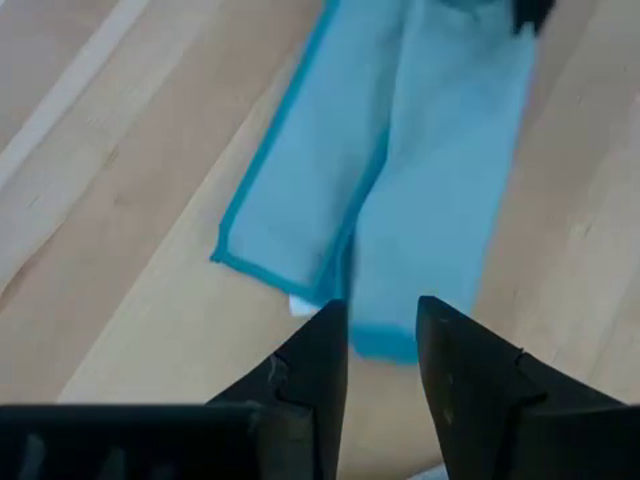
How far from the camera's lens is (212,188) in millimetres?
235

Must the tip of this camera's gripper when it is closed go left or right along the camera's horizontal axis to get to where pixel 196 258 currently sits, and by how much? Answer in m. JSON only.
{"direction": "left", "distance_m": 0.079}

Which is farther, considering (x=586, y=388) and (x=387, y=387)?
(x=387, y=387)

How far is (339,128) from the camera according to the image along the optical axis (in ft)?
0.802

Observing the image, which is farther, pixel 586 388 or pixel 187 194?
pixel 187 194

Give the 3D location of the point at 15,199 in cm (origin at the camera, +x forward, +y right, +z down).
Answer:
(22.6, -15.7, -2.1)

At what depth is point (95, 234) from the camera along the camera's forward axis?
0.745 ft

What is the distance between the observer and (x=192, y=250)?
230mm

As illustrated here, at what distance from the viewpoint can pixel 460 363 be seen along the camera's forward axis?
0.074m

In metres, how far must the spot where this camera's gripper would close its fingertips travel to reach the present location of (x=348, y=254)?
0.128

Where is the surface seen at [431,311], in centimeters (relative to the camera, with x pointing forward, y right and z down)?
(9.5, 2.5, 1.6)

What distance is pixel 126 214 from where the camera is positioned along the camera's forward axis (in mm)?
230

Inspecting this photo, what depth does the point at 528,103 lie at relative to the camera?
256 mm

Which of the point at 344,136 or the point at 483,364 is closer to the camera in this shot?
the point at 483,364

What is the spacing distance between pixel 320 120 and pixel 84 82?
0.129 m

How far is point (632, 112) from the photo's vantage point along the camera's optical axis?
0.857ft

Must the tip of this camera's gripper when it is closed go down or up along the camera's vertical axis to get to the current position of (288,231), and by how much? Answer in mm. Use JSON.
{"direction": "up", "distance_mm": 25}

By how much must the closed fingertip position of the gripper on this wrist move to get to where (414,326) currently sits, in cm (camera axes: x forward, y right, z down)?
(12.4, 3.7, 2.7)

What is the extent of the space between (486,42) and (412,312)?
16.9 cm

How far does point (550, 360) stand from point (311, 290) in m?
0.141

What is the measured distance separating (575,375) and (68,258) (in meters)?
0.283

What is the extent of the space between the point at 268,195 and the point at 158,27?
0.114 meters

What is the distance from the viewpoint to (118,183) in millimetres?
231

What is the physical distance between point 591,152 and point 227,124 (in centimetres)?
21.7

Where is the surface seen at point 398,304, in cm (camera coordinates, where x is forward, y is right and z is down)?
(23.4, 4.3, 3.5)
